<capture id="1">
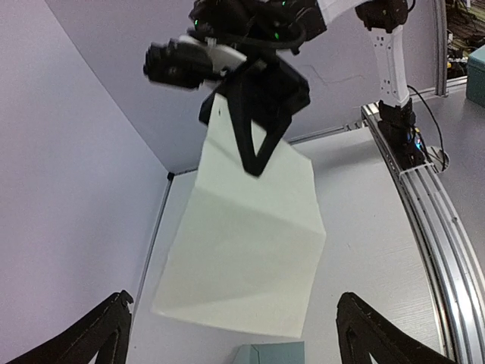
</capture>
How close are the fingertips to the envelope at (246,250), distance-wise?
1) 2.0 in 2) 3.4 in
2)
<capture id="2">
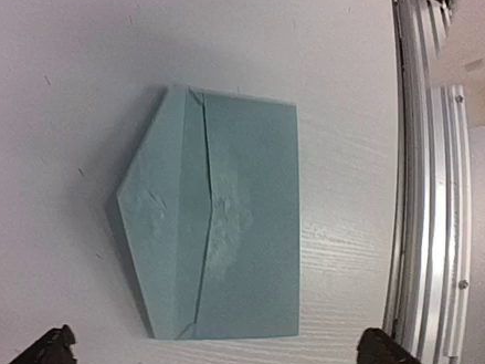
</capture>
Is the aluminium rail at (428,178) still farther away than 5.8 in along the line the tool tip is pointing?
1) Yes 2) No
1)
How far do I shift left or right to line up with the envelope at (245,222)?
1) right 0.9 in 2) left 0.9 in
1)
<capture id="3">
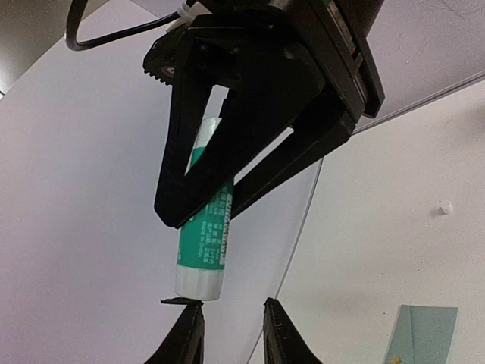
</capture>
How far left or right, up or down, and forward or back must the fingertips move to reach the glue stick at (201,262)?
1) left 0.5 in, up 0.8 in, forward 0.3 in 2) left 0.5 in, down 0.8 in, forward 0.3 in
1)
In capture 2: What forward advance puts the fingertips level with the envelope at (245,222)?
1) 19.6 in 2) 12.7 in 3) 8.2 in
3)
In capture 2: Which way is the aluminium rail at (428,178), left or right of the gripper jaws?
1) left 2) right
2)
